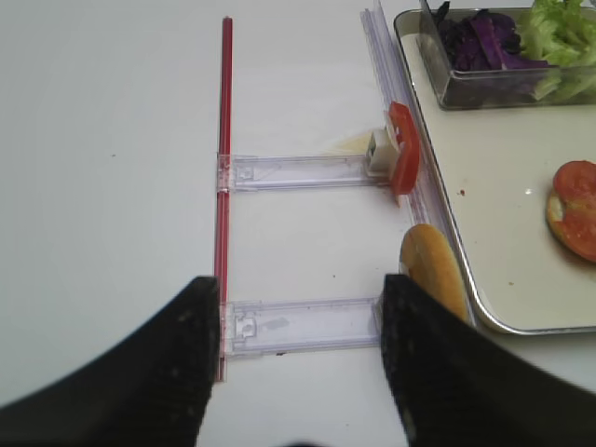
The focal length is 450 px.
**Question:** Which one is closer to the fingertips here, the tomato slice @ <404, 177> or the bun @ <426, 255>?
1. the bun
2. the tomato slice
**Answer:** 1

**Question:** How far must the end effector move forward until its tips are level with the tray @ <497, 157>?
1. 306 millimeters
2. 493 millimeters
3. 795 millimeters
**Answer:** 1

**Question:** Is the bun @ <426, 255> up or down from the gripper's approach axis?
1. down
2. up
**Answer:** 1

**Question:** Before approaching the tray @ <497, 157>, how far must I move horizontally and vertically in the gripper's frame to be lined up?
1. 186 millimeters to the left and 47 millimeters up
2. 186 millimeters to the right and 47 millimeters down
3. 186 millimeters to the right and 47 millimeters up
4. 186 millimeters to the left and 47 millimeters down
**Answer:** 2

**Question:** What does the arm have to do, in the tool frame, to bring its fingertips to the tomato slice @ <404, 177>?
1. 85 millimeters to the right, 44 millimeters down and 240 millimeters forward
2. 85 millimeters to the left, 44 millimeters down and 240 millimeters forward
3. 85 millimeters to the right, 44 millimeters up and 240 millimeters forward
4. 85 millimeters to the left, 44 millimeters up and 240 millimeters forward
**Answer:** 1

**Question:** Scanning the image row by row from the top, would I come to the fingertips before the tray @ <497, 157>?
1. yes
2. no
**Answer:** 2

